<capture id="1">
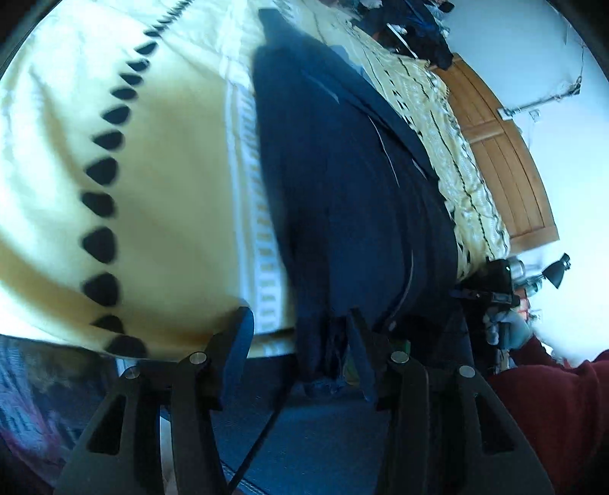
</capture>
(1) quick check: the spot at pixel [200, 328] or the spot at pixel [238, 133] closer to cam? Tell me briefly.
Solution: The nearer one is the spot at pixel [200, 328].
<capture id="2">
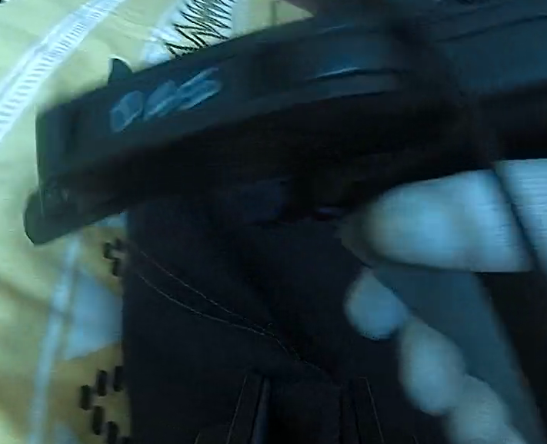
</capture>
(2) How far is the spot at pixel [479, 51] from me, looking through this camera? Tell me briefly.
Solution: Around 2.9 inches.
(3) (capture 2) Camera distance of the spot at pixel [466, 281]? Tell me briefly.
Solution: Looks like 4.1 inches.
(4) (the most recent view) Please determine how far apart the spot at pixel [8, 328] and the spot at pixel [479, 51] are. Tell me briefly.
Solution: About 6.1 inches, straight-line.
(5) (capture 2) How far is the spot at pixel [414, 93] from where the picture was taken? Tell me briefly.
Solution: I'd say 3.1 inches.
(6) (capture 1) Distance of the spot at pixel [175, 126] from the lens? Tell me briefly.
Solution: The camera is 4.3 inches from the spot at pixel [175, 126].
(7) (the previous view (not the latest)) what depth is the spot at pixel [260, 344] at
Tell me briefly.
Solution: Somewhere near 4.7 inches.
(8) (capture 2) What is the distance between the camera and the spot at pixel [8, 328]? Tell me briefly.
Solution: It's about 5.5 inches away.
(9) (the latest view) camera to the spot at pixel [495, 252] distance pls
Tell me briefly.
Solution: Roughly 3.1 inches from the viewpoint.
